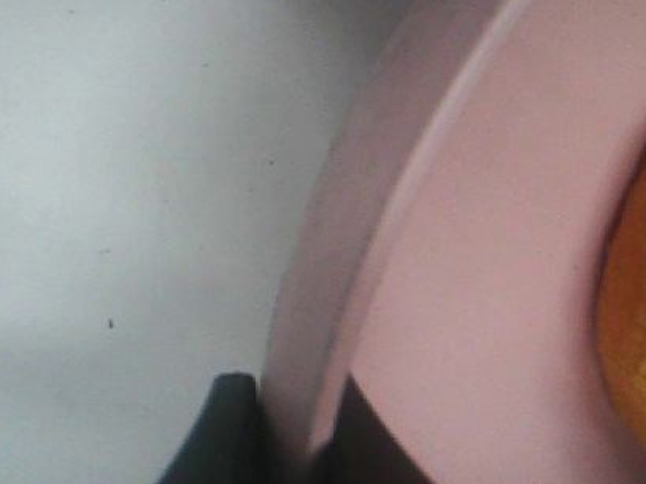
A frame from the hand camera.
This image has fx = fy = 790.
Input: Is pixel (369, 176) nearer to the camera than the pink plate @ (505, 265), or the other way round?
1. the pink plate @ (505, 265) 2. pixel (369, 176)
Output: 2. pixel (369, 176)
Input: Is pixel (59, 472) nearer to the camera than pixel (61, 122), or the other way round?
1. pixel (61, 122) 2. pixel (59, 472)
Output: 1. pixel (61, 122)
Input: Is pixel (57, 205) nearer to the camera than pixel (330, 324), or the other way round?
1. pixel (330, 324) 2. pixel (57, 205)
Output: 1. pixel (330, 324)
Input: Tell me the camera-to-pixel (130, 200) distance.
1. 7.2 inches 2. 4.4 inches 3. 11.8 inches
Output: 1. 7.2 inches
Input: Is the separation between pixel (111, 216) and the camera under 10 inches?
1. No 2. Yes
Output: 2. Yes
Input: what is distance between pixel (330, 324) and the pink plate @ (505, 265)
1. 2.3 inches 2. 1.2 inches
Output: 1. 2.3 inches
